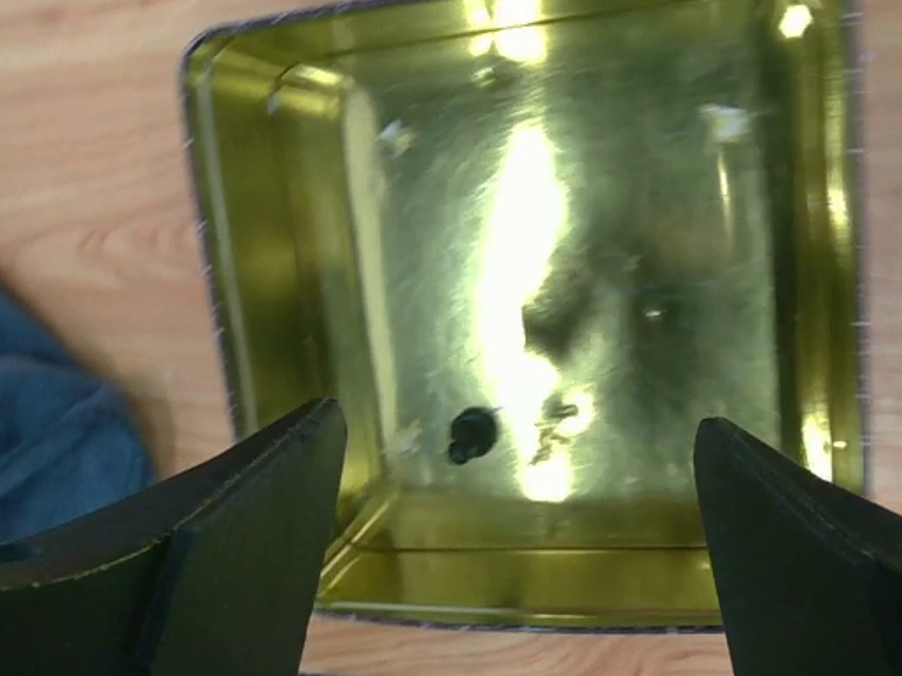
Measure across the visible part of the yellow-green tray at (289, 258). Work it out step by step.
Real span ≈ 17.1 cm
Opposite edges: (222, 360), (856, 264)
Apparent span = sqrt((856 - 222)^2 + (360 - 264)^2) = 641 px
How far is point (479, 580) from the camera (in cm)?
24.2
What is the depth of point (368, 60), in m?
0.24
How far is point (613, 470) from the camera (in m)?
0.25
